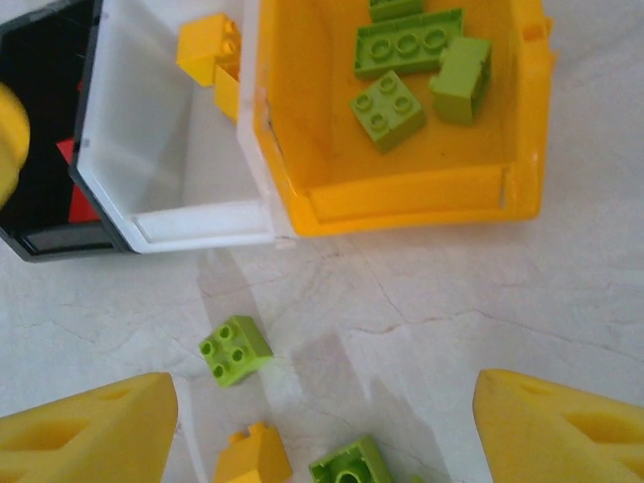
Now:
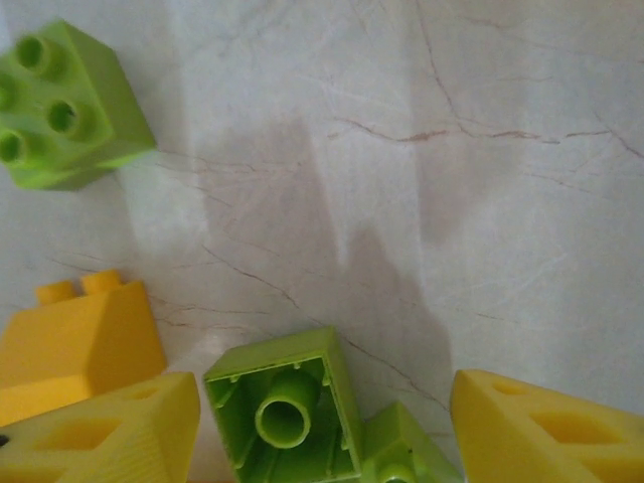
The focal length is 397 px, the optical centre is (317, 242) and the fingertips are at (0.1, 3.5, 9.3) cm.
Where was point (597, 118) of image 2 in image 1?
[466, 304]
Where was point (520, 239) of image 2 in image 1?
[450, 370]
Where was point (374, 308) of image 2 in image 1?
[389, 420]
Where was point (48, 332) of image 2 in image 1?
[238, 455]
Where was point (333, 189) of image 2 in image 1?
[355, 362]
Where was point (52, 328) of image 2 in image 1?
[239, 453]
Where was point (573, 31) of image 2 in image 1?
[441, 270]
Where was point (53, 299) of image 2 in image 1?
[236, 440]
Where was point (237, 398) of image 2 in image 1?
[327, 477]
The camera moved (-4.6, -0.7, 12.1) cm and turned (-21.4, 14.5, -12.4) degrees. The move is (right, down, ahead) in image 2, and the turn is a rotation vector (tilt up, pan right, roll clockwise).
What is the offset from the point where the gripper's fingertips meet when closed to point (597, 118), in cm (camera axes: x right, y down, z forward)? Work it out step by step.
In image 1: (466, 304)
Lens distortion: small
With the camera's turn undone = (466, 304) rotated by (21.4, -14.5, 12.4) degrees = (359, 174)
Shift in x = 359 − 597 = -238 px
Pixels from centre = 359 − 317 = 42 px
Depth = (focal length × move right − pixels from centre × move ahead) ÷ shift = (397 × (-4.6) − 42 × 12.1) ÷ (-238) = (-1826.2 − 508.2) ÷ (-238) = -2334.4 ÷ (-238) = 9.8 cm
Right of the camera = (x − centre x) × depth ÷ focal length = (597 − 317) × 9.8 ÷ 397 = 6.9 cm
Down from the camera = (y − centre y) × depth ÷ focal length = (118 − 242) × 9.8 ÷ 397 = -3.1 cm
Offset = (right, down, depth) − fingertips = (6.9, -3.1, 9.8) − (0.1, 3.5, 9.3) = (6.8, -6.6, 0.5) cm
Between the fingers? no
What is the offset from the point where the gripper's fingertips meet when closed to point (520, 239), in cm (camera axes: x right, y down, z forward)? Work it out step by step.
In image 1: (450, 370)
Lens distortion: small
With the camera's turn undone = (450, 370) rotated by (21.4, -14.5, 12.4) degrees = (329, 228)
Shift in x = 329 − 520 = -191 px
Pixels from centre = 329 − 317 = 12 px
Depth = (focal length × move right − pixels from centre × move ahead) ÷ shift = (397 × (-4.6) − 12 × 12.1) ÷ (-191) = (-1826.2 − 145.2) ÷ (-191) = -1971.4 ÷ (-191) = 10.3 cm
Right of the camera = (x − centre x) × depth ÷ focal length = (520 − 317) × 10.3 ÷ 397 = 5.3 cm
Down from the camera = (y − centre y) × depth ÷ focal length = (239 − 242) × 10.3 ÷ 397 = -0.1 cm
Offset = (right, down, depth) − fingertips = (5.3, -0.1, 10.3) − (0.1, 3.5, 9.3) = (5.2, -3.6, 1.0) cm
Between the fingers? no
